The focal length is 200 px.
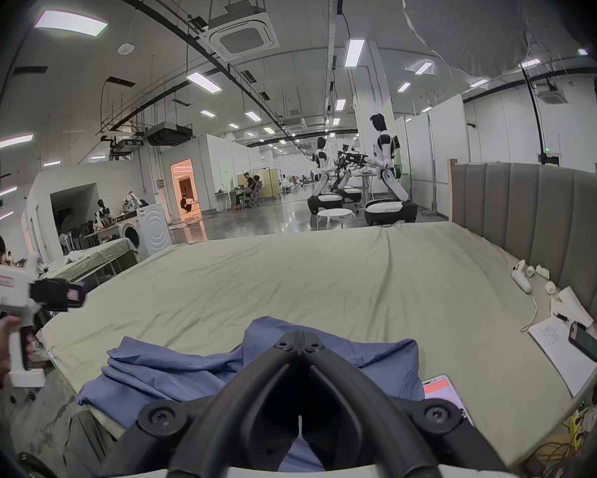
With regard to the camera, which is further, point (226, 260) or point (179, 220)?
point (179, 220)

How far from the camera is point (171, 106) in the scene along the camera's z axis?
19.569 feet

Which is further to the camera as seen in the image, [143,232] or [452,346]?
[143,232]

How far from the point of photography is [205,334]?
392 millimetres

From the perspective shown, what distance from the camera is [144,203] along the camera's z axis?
2.55m

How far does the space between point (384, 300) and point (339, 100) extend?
7.71 metres

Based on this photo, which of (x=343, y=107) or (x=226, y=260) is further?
(x=343, y=107)

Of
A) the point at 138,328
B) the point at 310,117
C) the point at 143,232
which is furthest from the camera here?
the point at 310,117

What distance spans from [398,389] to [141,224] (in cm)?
307.3

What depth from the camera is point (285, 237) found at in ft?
3.60

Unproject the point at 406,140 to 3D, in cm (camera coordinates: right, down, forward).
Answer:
(228.7, -211.7, 357.3)

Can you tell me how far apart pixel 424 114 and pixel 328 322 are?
12.458 feet

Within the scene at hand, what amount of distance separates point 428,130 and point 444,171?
822 millimetres

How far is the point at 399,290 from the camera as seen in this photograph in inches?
18.38

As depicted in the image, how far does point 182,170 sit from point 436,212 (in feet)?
27.91

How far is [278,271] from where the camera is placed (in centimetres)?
68.3

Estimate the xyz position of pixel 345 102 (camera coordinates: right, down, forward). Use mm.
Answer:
(1775, -5164, 6316)

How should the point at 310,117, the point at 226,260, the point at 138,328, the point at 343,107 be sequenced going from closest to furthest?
1. the point at 138,328
2. the point at 226,260
3. the point at 343,107
4. the point at 310,117

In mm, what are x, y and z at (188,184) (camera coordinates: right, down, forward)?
(-4463, -2255, 7201)

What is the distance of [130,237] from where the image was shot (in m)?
2.26

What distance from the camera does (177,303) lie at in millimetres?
534

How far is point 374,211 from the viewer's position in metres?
2.44

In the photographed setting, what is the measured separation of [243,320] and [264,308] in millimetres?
64
